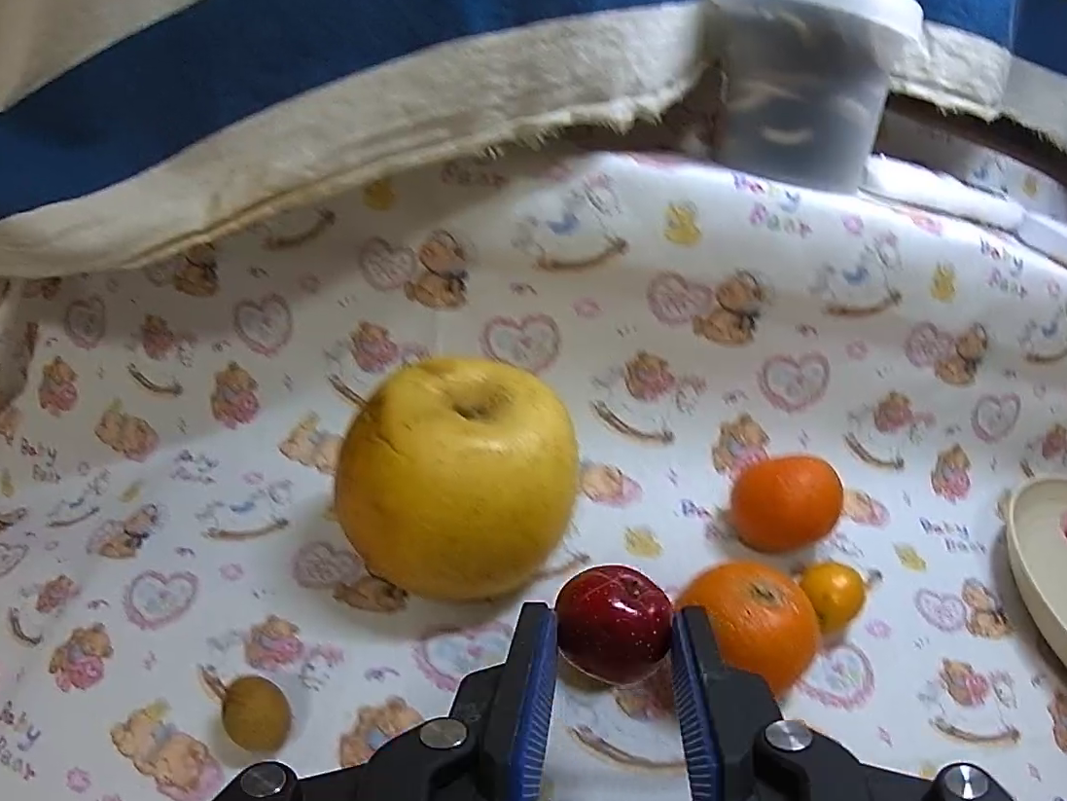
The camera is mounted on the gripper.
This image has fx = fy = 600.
Find the true width of the big yellow apple located at (455, 482). Use a full sentence. Answer: To fit around the big yellow apple located at (455, 482), the fingers should spread 8.1 centimeters.
Tell me how far into the scene the big yellow apple located at (455, 482) sits, measured from the camera. Use a full sentence. Answer: The camera depth at the big yellow apple located at (455, 482) is 17.6 centimeters.
In terms of distance to the camera, which is greater: the small red apple located at (612, 614) or the bear-print cloth? Use a full sentence. Answer: Comparing the bear-print cloth and the small red apple located at (612, 614), the more distant object is the bear-print cloth.
